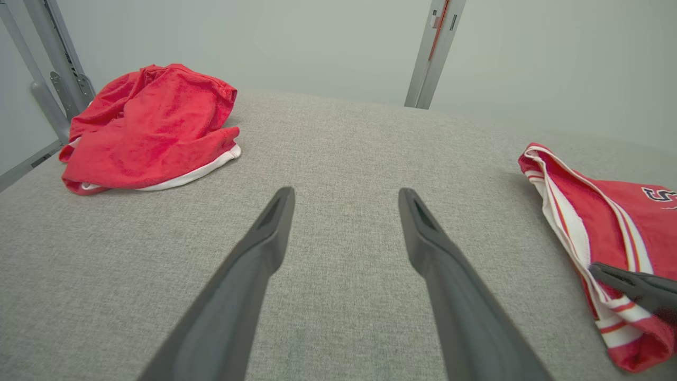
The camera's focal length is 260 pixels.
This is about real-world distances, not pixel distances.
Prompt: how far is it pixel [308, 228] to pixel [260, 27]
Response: 64.1 centimetres or so.

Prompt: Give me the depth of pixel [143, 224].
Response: 20.3 centimetres, roughly.

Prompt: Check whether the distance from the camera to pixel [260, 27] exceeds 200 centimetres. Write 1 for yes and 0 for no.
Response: 0

